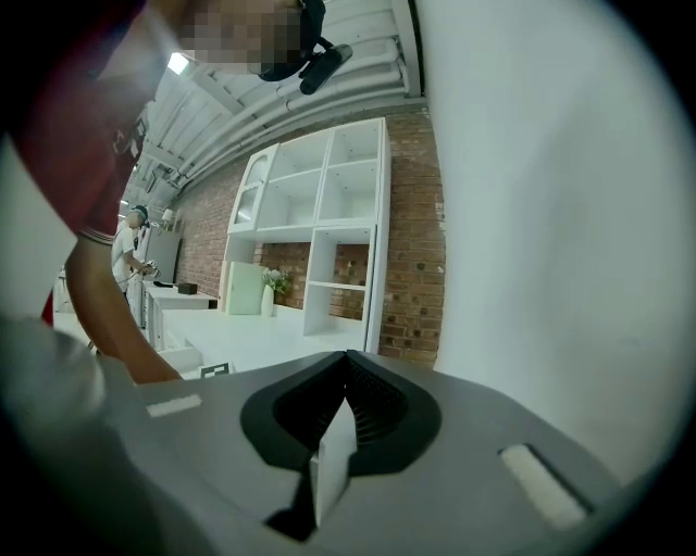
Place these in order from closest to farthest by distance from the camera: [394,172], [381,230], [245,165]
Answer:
[381,230] < [394,172] < [245,165]

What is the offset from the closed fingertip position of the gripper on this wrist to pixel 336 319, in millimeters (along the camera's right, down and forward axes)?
(-59, 195, 763)

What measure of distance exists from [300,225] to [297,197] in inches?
17.00

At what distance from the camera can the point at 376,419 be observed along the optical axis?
71 mm

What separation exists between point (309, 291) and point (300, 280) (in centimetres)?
39.7

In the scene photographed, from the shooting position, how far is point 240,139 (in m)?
1.397

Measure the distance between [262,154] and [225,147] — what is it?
1.269 m

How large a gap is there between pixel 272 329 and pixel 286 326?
9.7cm

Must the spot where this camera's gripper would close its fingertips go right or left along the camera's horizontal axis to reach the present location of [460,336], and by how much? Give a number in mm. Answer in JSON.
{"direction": "right", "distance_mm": 392}

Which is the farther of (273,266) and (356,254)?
(273,266)

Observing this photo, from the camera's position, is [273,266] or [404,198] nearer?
[404,198]

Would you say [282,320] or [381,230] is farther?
[282,320]

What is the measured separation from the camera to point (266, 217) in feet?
3.029

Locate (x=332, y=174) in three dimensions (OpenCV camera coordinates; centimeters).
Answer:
(-8.6, -51.9, 77.8)

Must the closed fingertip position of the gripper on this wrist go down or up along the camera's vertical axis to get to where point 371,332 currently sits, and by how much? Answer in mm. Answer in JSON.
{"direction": "down", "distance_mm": 167}

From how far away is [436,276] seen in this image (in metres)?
0.803

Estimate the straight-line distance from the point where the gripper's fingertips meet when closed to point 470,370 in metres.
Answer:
0.478

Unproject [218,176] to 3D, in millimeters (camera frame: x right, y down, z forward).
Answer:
(-1879, -1406, 1797)

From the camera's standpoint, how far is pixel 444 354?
2.091 ft

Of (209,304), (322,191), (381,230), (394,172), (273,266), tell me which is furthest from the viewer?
(209,304)

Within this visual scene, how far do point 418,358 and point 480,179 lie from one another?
0.837 meters

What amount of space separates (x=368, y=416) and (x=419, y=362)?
0.879 metres

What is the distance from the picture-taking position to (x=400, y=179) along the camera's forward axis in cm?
92.3

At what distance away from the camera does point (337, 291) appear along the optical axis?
0.976 m

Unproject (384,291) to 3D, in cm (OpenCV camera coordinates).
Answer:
(19.0, 9.4, 86.3)

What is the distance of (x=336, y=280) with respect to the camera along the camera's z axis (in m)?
0.986

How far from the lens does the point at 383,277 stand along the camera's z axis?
75.3 cm
